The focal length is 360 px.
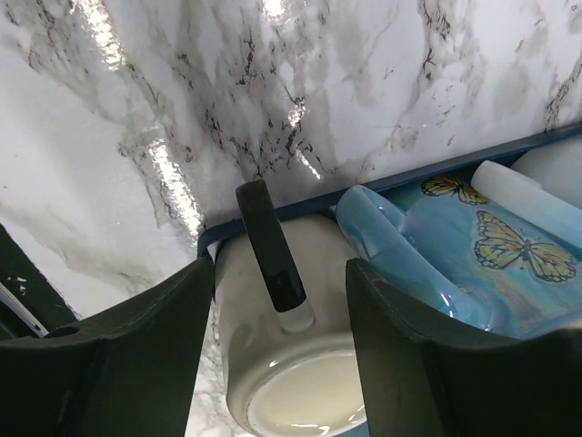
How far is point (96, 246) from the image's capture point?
0.194 m

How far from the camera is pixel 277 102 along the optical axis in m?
0.169

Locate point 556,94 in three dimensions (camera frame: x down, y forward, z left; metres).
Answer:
(-0.071, 0.194, -0.145)

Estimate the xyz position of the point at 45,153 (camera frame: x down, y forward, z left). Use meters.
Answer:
(-0.032, 0.162, 0.114)

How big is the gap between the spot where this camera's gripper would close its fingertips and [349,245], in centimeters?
4.4

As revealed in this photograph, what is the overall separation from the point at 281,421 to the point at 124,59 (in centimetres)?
17.1

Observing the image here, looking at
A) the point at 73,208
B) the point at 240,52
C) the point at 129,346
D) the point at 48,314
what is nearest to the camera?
the point at 129,346

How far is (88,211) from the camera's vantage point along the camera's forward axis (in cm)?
18.2

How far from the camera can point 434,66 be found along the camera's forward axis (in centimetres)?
17.3

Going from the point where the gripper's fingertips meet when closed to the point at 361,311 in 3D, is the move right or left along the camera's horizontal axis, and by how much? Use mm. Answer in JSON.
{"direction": "right", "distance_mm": 28}

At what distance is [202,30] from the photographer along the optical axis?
0.482 ft

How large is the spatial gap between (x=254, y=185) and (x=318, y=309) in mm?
60

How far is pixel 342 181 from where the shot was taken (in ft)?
0.655

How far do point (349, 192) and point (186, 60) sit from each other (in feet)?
0.306

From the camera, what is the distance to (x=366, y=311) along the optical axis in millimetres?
104

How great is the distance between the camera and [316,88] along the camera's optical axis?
0.169 meters

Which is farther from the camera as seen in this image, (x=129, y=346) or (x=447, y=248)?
(x=447, y=248)

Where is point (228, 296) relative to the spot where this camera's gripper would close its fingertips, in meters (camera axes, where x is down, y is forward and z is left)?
(0.016, 0.018, 0.024)

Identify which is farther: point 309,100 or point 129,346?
point 309,100

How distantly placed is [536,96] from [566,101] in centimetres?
2.1

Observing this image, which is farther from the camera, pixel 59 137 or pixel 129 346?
pixel 59 137

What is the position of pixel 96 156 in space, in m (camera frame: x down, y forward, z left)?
(-0.031, 0.167, 0.093)

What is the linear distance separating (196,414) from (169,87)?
268 mm

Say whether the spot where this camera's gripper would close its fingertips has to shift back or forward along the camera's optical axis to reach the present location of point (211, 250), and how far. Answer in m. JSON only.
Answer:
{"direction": "forward", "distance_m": 0.049}

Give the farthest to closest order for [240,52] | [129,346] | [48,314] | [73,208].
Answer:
[48,314], [73,208], [240,52], [129,346]

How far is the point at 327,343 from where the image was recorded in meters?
0.135

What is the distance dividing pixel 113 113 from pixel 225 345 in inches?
4.50
